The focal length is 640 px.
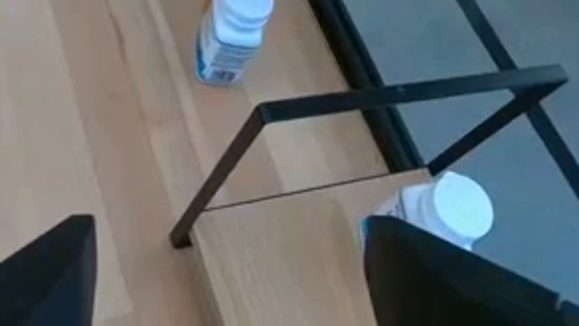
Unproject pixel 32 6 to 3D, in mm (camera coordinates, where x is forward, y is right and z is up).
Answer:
(490, -209, 128)

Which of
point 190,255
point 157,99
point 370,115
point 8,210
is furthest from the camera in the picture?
point 370,115

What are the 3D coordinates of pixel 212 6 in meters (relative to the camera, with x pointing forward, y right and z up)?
(0.486, -0.060, 0.120)

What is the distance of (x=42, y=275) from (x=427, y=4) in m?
2.043

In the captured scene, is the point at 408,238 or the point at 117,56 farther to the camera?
the point at 117,56

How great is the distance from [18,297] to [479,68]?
6.536ft

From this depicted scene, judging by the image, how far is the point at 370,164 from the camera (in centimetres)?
55.5

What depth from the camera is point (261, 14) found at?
0.470m

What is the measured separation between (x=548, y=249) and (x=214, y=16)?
4.775 feet

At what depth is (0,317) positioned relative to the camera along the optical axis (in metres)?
0.067

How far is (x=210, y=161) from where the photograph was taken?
49.4 cm

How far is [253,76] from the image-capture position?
55.0 cm

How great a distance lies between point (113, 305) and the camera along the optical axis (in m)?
0.412

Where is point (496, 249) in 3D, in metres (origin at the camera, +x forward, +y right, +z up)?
(1.662, 0.484, -0.207)

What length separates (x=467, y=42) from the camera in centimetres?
199.7

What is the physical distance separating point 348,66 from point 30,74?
277mm

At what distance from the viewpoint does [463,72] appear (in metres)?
1.923

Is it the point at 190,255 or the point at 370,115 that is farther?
the point at 370,115

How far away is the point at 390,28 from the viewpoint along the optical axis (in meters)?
1.893

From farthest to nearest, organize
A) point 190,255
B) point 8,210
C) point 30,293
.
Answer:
point 190,255 > point 8,210 > point 30,293

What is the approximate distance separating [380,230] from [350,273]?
0.346 meters

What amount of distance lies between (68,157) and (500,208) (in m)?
1.456
